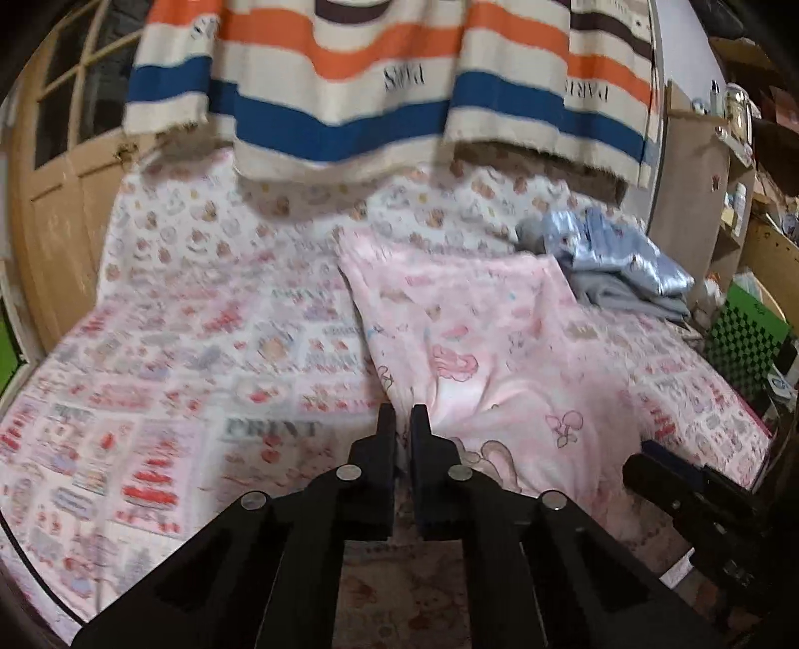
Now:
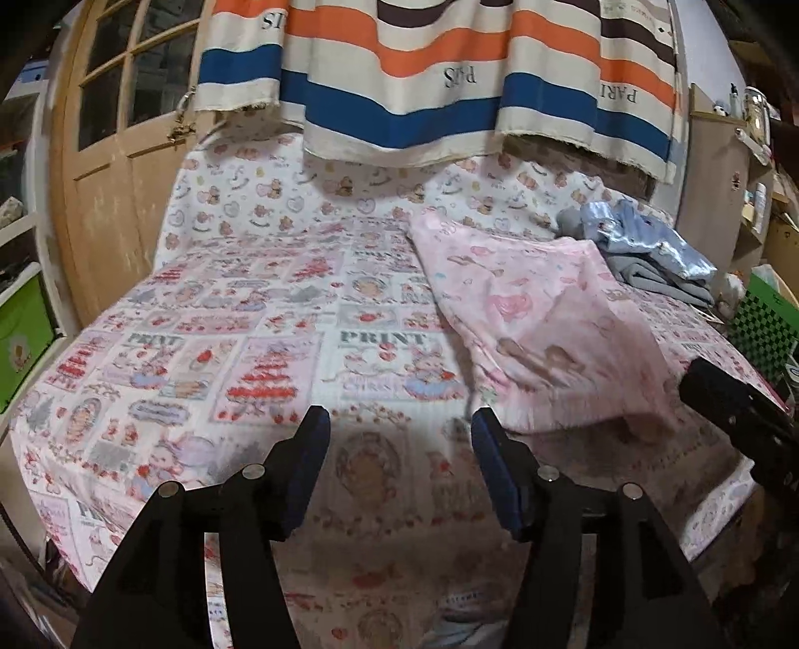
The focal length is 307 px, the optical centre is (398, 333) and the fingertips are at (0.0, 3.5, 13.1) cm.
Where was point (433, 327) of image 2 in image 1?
[333, 407]
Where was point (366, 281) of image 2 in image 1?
[271, 339]
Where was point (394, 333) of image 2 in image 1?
[285, 421]
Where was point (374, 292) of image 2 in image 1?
[277, 355]
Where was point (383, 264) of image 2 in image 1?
[299, 310]
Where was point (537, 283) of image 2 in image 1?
[481, 324]
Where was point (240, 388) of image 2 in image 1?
[132, 487]
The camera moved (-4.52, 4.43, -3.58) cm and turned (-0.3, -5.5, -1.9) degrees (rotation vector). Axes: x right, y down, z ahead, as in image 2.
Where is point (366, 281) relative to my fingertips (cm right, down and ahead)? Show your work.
Same point in image 1: (271, 339)
Lens distortion: too large to triangulate
Estimated depth ≈ 25.9 cm
Right of the camera = (x - centre x) × depth / focal length = (366 - 398) × 25.9 / 307 = -2.7 cm
Down from the camera = (y - centre y) × depth / focal length = (281 - 333) × 25.9 / 307 = -4.4 cm
Offset = (right, down, depth) - fingertips = (-2.7, -4.4, 25.9) - (0.0, 3.5, 13.1) = (-2.7, -7.9, 12.8) cm
Would the fingertips close on that exact spot? no
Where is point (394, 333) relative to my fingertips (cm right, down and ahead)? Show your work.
Same point in image 1: (285, 421)
Lens distortion: too large to triangulate
Estimated depth ≈ 19.4 cm
Right of the camera = (x - centre x) × depth / focal length = (394 - 398) × 19.4 / 307 = -0.3 cm
Down from the camera = (y - centre y) × depth / focal length = (333 - 333) × 19.4 / 307 = 0.0 cm
Offset = (right, down, depth) - fingertips = (-0.3, 0.0, 19.4) - (0.0, 3.5, 13.1) = (-0.3, -3.5, 6.3) cm
Would the fingertips close on that exact spot? no
